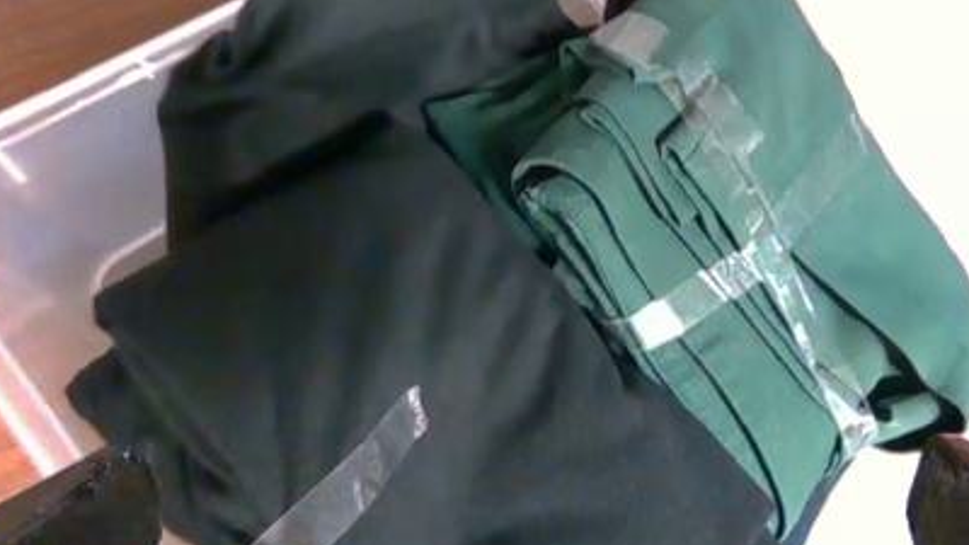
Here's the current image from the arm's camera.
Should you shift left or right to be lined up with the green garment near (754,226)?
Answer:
right
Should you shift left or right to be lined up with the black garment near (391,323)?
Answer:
left
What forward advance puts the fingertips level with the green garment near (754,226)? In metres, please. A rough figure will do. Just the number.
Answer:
0.14
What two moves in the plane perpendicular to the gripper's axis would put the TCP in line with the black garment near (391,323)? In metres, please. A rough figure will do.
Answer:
0.03 to the left and 0.05 down
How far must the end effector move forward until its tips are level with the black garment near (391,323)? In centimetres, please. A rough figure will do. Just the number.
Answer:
11
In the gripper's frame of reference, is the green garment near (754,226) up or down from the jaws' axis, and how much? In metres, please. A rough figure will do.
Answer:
0.04 down
